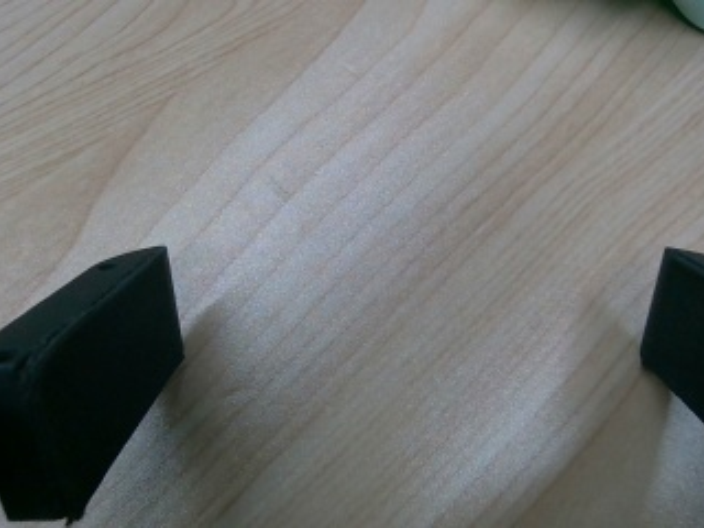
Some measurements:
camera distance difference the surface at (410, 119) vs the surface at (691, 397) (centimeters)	5
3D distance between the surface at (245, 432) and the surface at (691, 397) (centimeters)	8
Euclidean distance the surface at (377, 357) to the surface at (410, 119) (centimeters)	6
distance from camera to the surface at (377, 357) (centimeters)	10
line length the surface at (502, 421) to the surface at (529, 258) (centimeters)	4
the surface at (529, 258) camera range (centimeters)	10
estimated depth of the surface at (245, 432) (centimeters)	9
